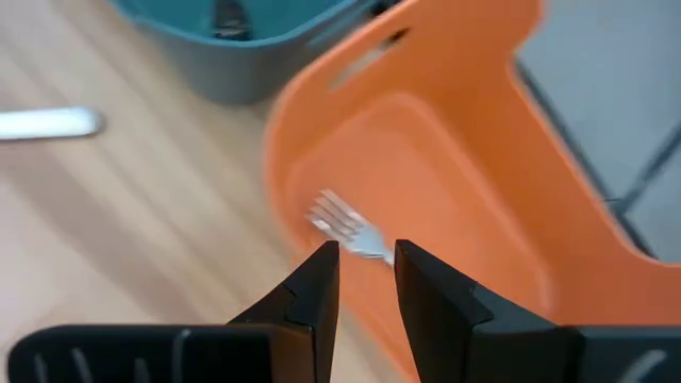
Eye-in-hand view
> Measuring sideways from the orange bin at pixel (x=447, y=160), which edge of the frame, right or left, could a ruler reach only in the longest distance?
Left
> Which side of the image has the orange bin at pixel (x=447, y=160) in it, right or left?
Right
